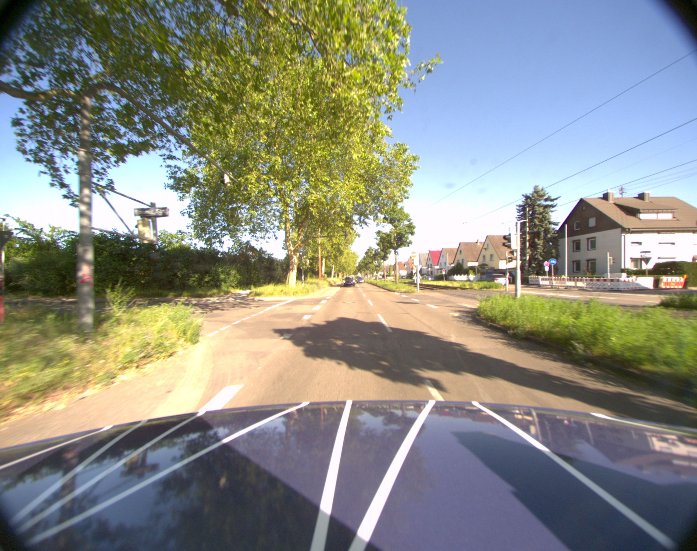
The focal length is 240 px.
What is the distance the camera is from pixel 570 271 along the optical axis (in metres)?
34.1

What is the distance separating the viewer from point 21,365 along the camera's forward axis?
3057 millimetres

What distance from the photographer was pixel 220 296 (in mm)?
17276

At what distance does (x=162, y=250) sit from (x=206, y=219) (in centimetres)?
657

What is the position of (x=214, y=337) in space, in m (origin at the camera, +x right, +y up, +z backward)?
(-3.78, -1.64, -6.81)

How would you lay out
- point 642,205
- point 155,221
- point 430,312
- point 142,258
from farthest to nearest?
point 642,205 → point 142,258 → point 430,312 → point 155,221

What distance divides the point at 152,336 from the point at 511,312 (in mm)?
9088

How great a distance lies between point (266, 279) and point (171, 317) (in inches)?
823

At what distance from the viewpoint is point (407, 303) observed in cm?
1461

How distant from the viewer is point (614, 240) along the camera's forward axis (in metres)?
28.3

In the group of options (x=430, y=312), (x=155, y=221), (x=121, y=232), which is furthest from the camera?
(x=430, y=312)

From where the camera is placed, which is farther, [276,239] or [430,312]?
[276,239]

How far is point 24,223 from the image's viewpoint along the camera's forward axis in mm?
15338

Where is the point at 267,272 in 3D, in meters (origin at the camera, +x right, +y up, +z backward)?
(-9.93, 0.64, -29.61)

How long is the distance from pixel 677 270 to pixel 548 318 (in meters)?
29.5

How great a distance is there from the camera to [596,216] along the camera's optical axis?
30.5 meters

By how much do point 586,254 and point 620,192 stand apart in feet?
32.4

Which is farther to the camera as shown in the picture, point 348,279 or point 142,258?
point 348,279

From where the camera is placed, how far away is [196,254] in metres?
18.9

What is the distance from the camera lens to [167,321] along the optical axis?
6.45 metres

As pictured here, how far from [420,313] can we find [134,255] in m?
18.1

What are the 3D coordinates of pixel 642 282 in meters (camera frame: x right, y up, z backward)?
(24.82, -0.35, -20.79)

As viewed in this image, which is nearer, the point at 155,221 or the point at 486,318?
the point at 155,221
